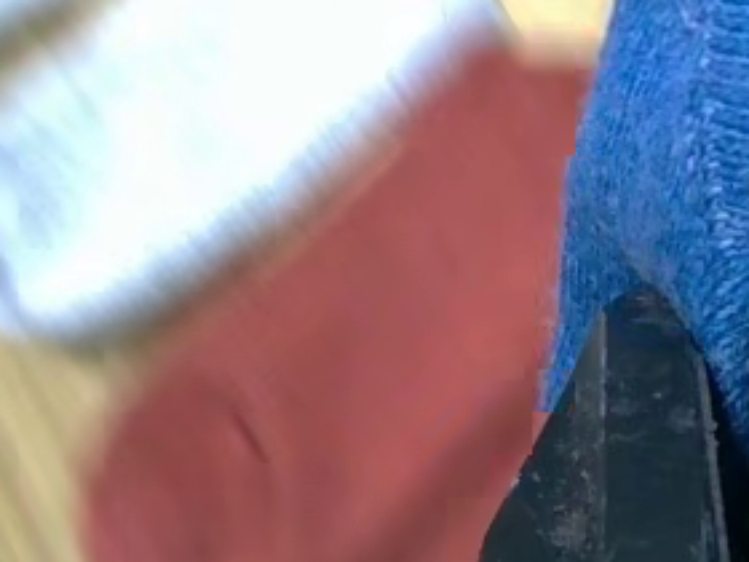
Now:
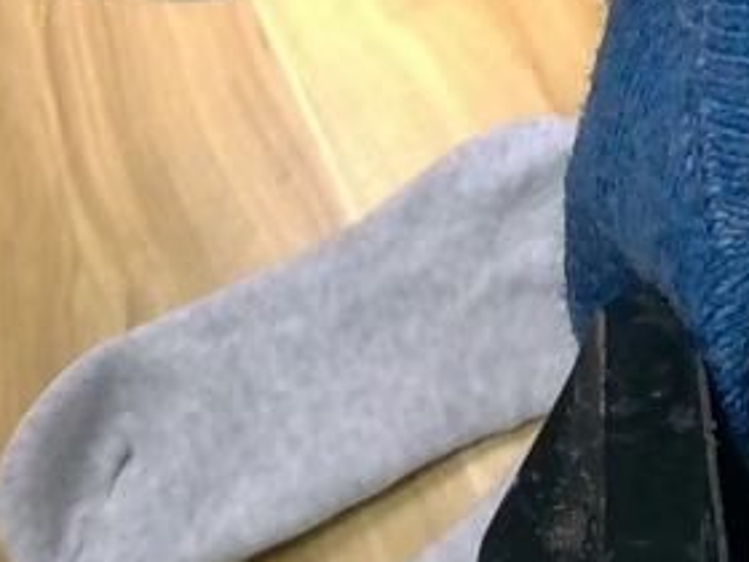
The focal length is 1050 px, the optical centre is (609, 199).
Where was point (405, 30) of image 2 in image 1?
out of view
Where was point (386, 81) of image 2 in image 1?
out of view
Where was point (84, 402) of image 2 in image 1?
out of view
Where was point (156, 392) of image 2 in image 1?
out of view
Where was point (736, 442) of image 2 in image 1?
on the gripper
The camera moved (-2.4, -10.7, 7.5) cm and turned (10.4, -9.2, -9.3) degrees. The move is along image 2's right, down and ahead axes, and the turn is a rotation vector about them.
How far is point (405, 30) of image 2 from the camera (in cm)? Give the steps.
In image 1: out of view, so can't triangulate
Depth ≈ 34.6 cm
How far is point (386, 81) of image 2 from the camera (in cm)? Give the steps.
In image 1: out of view, so can't triangulate
Depth ≈ 33.6 cm
